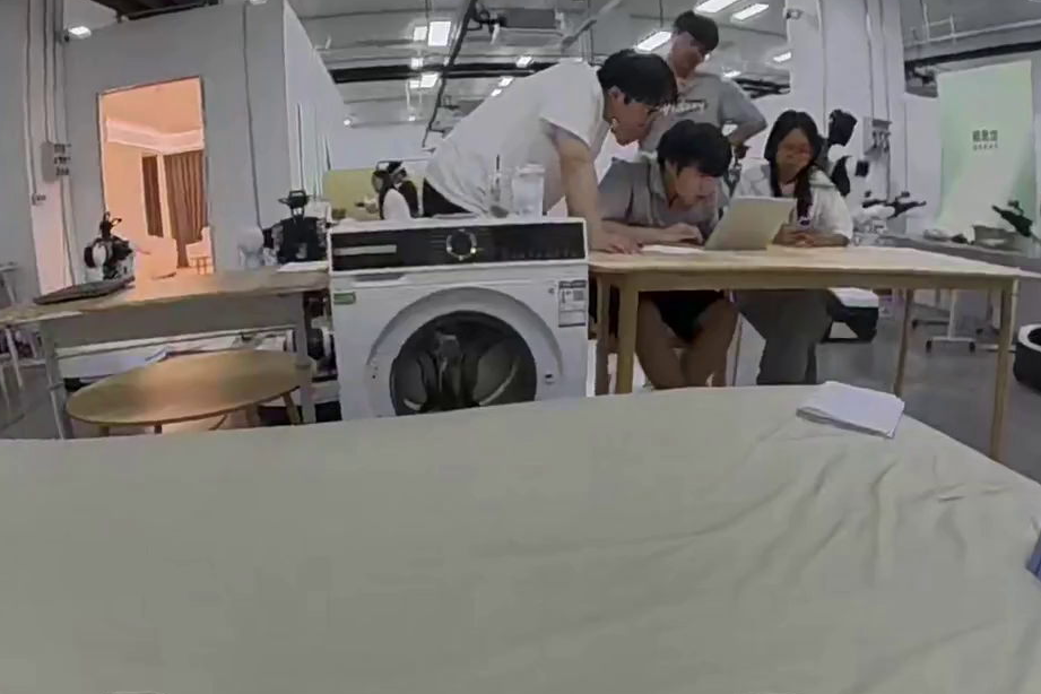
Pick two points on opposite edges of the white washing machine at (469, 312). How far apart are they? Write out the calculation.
Actual size ≈ 57.9 cm
Opposite edges: (332, 321), (587, 306)
Apparent size = sqrt((587 - 332)^2 + (321 - 306)^2) = 255 px
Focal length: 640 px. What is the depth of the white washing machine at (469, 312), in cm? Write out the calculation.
Distance from the camera = focal length * actual size / apparent size = 640 * 57.9 / 255 = 145.3 cm
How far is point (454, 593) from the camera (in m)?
0.520
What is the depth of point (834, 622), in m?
0.433
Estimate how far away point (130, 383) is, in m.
1.834
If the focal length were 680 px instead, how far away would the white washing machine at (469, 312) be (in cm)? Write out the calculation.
Distance from the camera = focal length * actual size / apparent size = 680 * 57.9 / 255 = 154.4 cm
